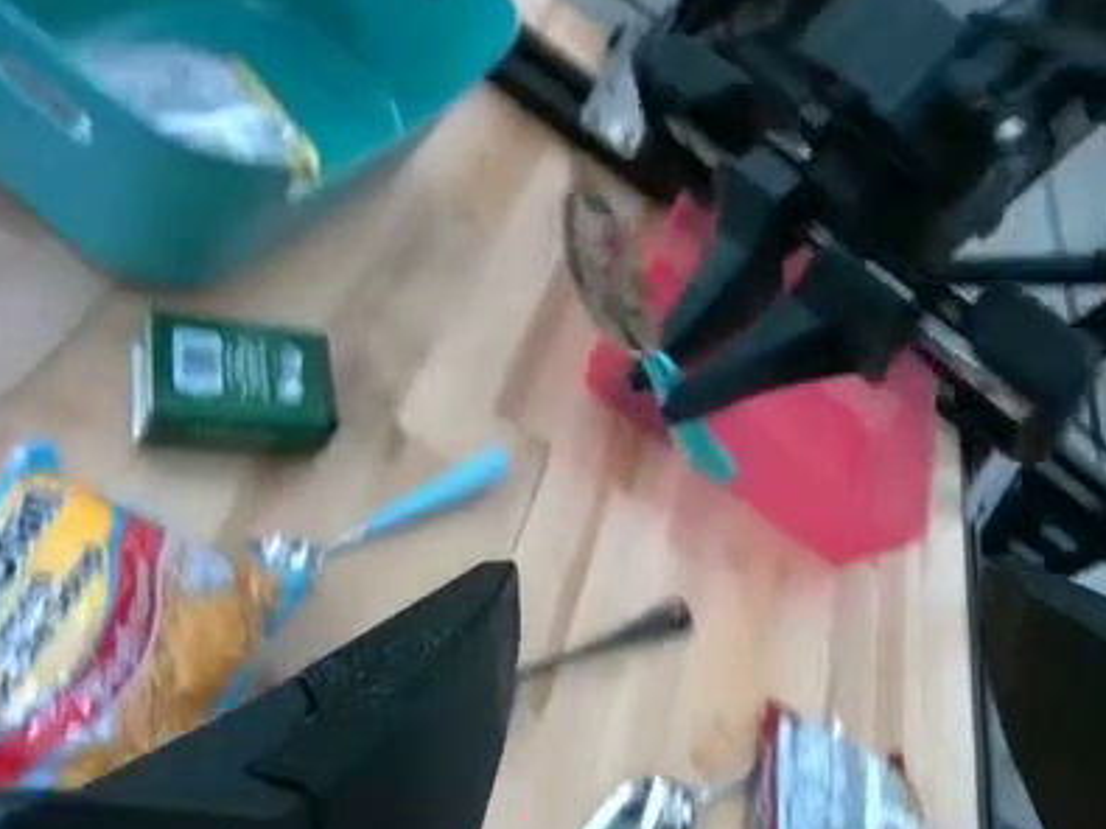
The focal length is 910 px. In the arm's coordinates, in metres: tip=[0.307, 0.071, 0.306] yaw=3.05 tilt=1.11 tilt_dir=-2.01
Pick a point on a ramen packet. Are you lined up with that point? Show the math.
Ramen packet: at (835, 805)
Where the gripper would land, going straight down: below the image
Offset right in the image: about 0.297 m
Offset up in the image: about 0.091 m
Image right, in the arm's axes = (cos(yaw), sin(yaw)) = (cos(3.05), sin(3.05)) = (-0.996, 0.091)
Image up, in the arm's axes = (-sin(yaw), cos(yaw)) = (-0.091, -0.996)
Move = offset right * image right + offset up * image up = 0.297 * (-0.996, 0.091) + 0.091 * (-0.091, -0.996) = (-0.304, -0.064) m
New position = tip + move = (0.307, 0.071) + (-0.304, -0.064) = (0.003, 0.007) m
Distance to move = sqrt((-0.304)^2 + (-0.064)^2) = 0.311 m
Lined up (within 0.02 m)? 0.311 >= 0.02, so no
